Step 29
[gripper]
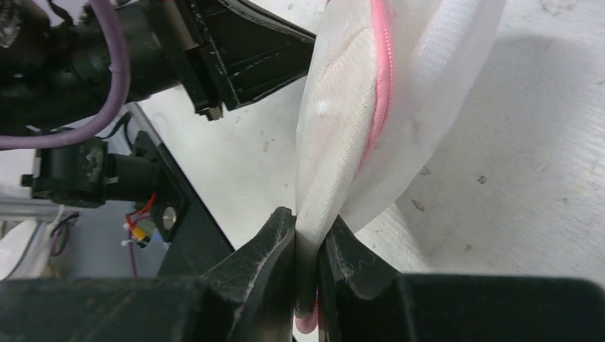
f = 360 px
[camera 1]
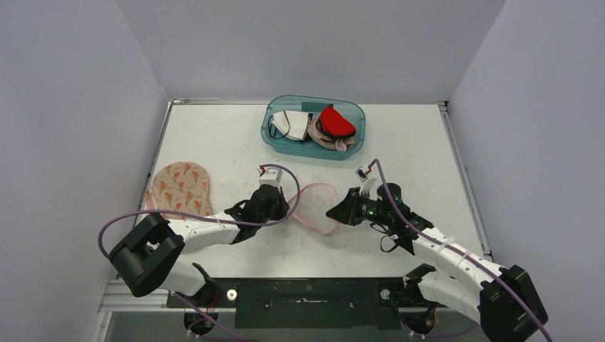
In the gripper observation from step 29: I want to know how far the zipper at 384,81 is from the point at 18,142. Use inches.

8.7 in

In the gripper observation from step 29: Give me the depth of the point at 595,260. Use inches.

6.8 in

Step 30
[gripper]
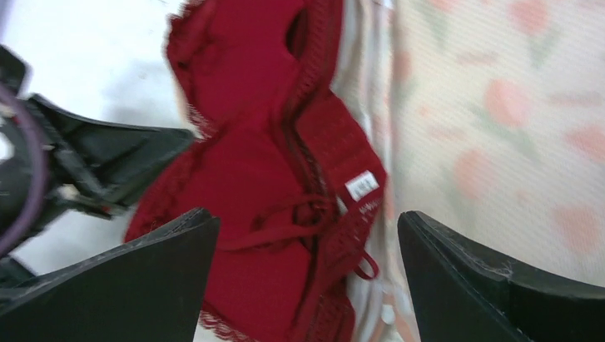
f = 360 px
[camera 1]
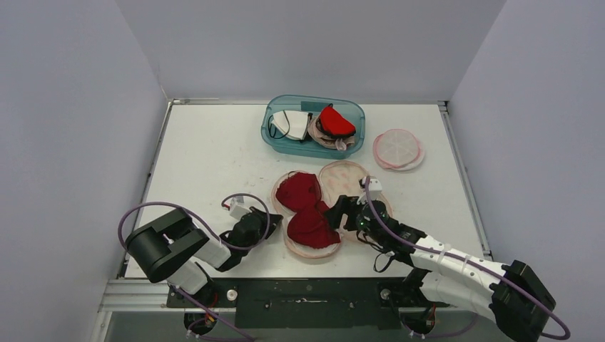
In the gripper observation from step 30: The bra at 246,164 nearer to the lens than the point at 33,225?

yes

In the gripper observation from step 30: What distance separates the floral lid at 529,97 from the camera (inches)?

7.5 in

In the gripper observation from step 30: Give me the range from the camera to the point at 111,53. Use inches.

15.4 in

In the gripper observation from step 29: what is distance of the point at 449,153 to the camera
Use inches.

9.2 in

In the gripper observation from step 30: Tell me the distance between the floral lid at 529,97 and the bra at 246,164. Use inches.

6.5 in

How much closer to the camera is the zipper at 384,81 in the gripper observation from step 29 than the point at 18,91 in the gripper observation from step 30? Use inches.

6.8 in

